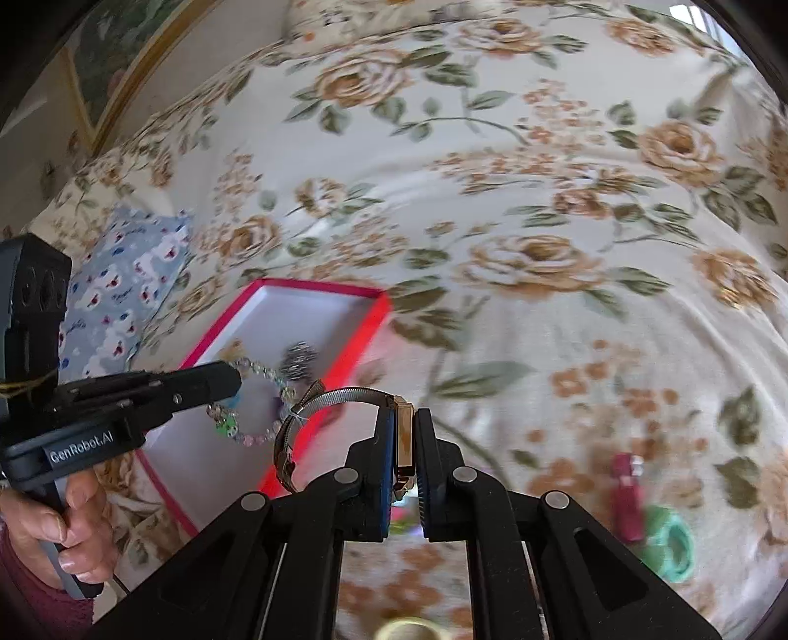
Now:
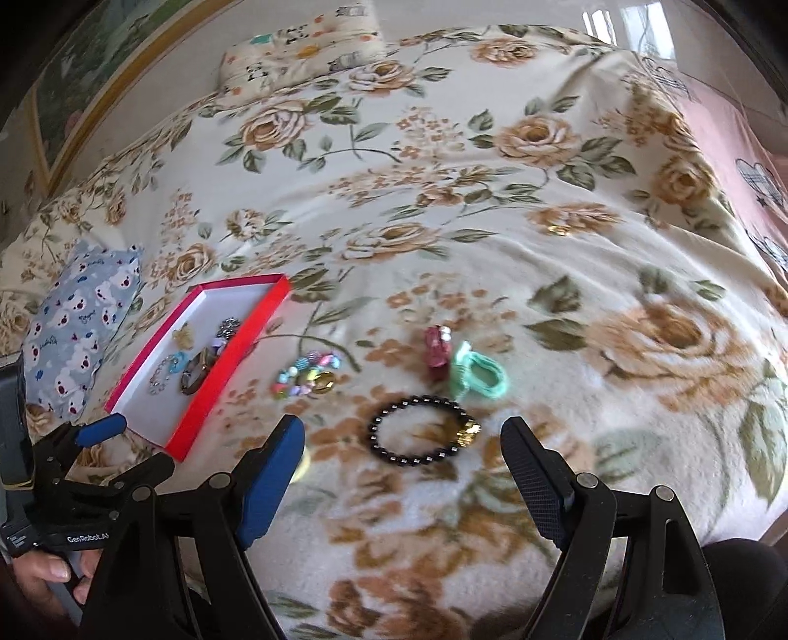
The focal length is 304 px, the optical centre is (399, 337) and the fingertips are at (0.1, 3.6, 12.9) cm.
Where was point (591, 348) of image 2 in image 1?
[760, 506]
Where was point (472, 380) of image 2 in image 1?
[667, 559]
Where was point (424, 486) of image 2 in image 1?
out of view
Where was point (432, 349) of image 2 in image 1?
[622, 493]
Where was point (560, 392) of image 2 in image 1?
[726, 566]
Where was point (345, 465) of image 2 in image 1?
out of view
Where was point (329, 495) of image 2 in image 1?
out of view
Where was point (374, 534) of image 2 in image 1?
out of view
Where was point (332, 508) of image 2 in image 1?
out of view
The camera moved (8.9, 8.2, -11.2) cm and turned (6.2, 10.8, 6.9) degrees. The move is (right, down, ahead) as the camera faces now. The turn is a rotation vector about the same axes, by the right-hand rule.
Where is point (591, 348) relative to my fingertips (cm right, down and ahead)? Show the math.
In image 1: (760, 506)
Lens distortion: too large to triangulate
Depth ≈ 20.1 cm
Right of the camera ≈ 14.8 cm
Down from the camera ≈ 0.8 cm
From the fingertips = (right, down, depth) − fingertips = (14.8, 0.8, 20.1) − (0.1, 3.6, 12.9) = (14.7, -2.8, 7.2) cm
Between the fingers? no
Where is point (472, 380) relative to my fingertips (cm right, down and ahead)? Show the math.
In image 1: (667, 559)
Lens distortion: too large to triangulate
Depth ≈ 19.7 cm
Right of the camera = (x − centre x) × depth / focal length = (472 − 399) × 19.7 / 304 = 4.7 cm
Down from the camera = (y − centre y) × depth / focal length = (380 − 337) × 19.7 / 304 = 2.8 cm
From the fingertips = (right, down, depth) − fingertips = (4.7, 2.8, 19.7) − (0.1, 3.6, 12.9) = (4.6, -0.8, 6.8) cm
Between the fingers? no
